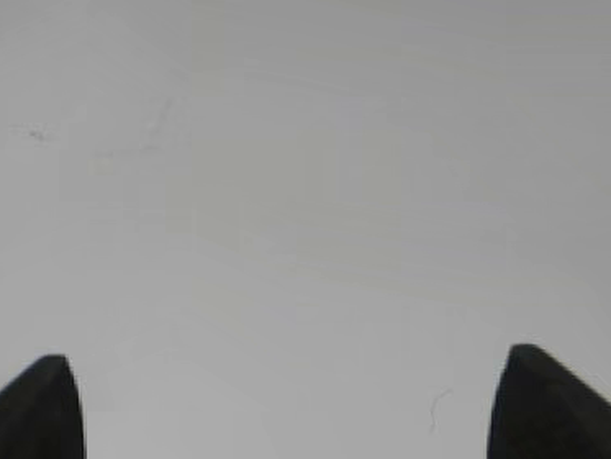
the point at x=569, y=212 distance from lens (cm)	42
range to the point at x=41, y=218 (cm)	41
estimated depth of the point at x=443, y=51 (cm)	49
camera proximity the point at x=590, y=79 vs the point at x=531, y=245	point at x=531, y=245
